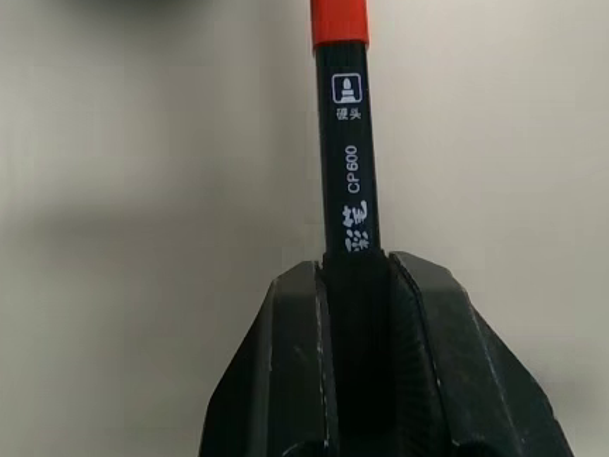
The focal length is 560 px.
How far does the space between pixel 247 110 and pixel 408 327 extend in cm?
7.2

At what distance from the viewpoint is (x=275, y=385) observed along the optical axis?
65 millimetres

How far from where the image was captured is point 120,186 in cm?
12.9

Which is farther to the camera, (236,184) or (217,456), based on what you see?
(236,184)

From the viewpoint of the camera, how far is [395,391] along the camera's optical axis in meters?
0.081

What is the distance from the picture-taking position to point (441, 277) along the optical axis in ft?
0.266

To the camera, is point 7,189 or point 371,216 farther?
point 7,189

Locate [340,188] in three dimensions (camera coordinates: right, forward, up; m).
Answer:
(0.006, 0.092, 0.007)

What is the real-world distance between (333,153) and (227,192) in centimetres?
3.9

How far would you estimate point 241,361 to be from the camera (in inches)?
2.75

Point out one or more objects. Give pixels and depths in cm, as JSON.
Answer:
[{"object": "red-and-black marker", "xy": [340, 98], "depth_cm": 9.4}]

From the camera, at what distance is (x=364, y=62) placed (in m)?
0.095

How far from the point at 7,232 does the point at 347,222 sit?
84 millimetres

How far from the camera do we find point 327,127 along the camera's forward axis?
9.4 centimetres

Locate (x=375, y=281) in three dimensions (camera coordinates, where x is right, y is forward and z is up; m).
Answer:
(0.011, 0.089, -0.008)

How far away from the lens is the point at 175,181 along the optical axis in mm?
127

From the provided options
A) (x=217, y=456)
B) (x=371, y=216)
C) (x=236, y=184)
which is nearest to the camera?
(x=217, y=456)
